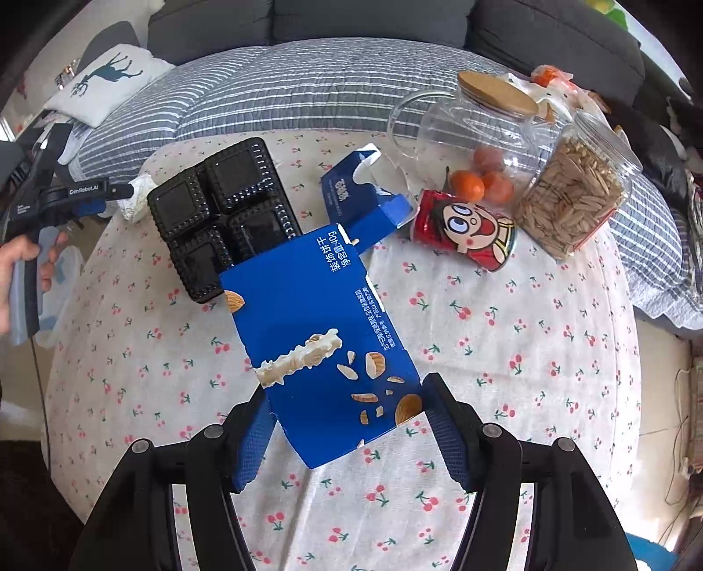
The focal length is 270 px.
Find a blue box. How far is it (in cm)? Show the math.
Position in the image: (308, 288)
Opposite edges: (257, 376), (384, 312)
Size in the image = sqrt((384 - 257)^2 + (376 - 312)^2) = 142 px
True size ≈ 5.5 cm
Distance from the camera = focal length * true size / size in the image = 270 * 5.5 / 142 = 10.5 cm
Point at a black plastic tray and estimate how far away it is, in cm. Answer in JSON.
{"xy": [223, 211], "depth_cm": 18.0}
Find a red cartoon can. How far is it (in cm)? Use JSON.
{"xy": [447, 222], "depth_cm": 19.1}
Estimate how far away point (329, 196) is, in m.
0.237
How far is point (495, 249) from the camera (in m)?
0.188
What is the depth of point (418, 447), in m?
0.170
